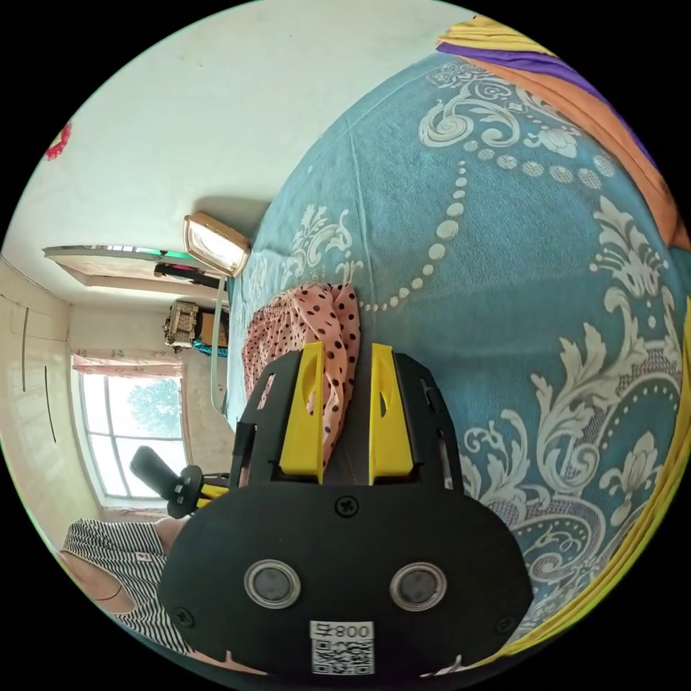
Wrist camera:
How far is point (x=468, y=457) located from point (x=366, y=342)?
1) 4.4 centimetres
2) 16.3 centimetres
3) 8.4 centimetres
2) 16.3 centimetres
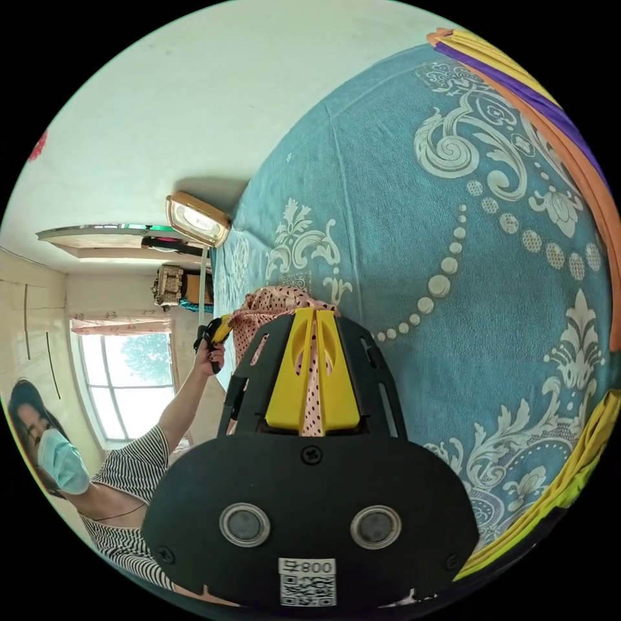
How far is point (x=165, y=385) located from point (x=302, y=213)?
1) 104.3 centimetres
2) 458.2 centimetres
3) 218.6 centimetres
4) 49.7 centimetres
2) 458.2 centimetres
